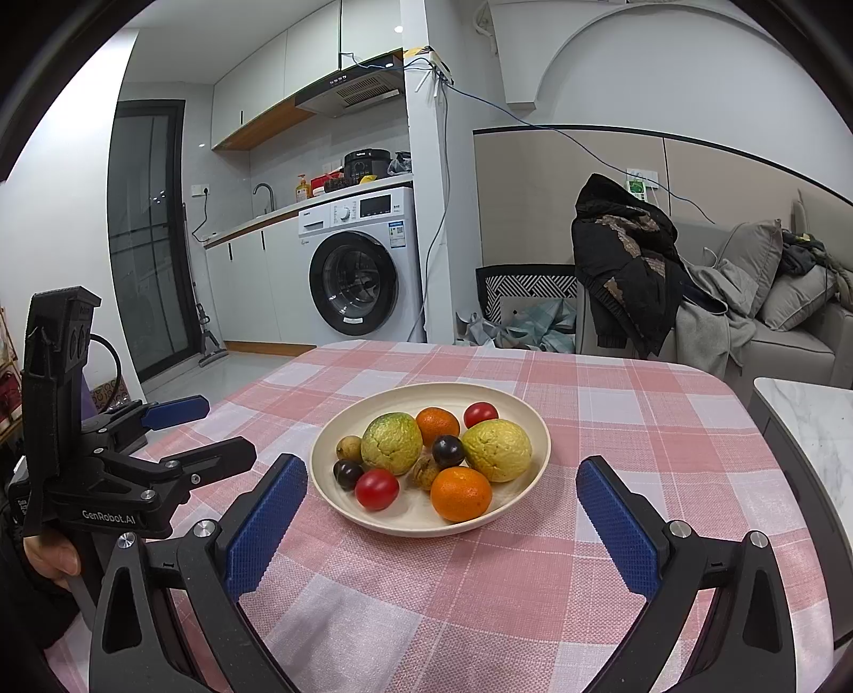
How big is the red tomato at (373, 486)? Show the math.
Physical size ~ 2.8 cm
Opposite edges: (362, 475), (391, 504)
Size in the image = sqrt((391 - 362)**2 + (504 - 475)**2) = 41 px
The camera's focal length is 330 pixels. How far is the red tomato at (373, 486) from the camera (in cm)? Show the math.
Distance from the camera = focal length * physical size / size in the image = 330 * 2.8 / 41 = 22.5 cm
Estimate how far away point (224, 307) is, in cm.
196.9
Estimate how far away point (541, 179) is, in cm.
141.4
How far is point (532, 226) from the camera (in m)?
1.54
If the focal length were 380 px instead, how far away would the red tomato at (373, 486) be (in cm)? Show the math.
Distance from the camera = focal length * physical size / size in the image = 380 * 2.8 / 41 = 26.0 cm
